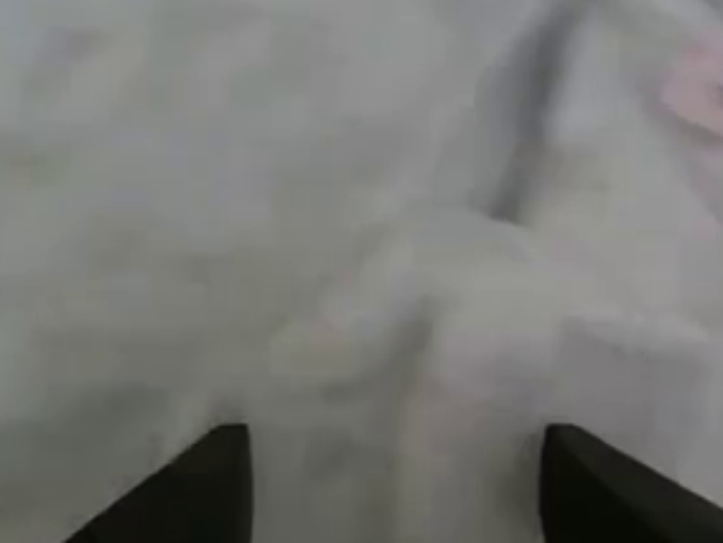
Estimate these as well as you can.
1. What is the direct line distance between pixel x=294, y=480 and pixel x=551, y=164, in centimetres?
Straight line: 6.7 cm.
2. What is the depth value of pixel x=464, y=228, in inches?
Roughly 5.1 in from the viewpoint.
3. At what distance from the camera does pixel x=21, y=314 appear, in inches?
Looks like 4.4 in.
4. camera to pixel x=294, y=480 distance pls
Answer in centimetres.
That's 11.3 cm.
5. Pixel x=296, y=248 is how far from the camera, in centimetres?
Depth: 12.3 cm.
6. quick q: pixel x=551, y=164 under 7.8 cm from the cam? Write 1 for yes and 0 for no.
0
